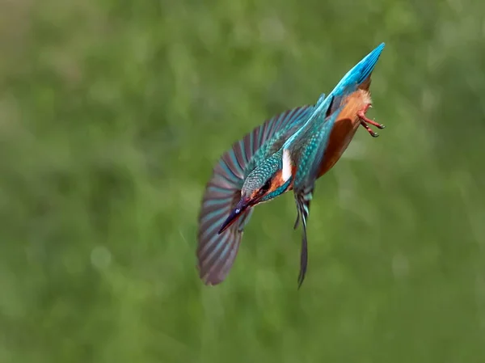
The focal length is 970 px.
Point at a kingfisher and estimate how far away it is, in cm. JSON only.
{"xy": [281, 166], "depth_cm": 59.3}
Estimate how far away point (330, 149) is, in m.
0.53
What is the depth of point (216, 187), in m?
0.67
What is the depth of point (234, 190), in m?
0.67
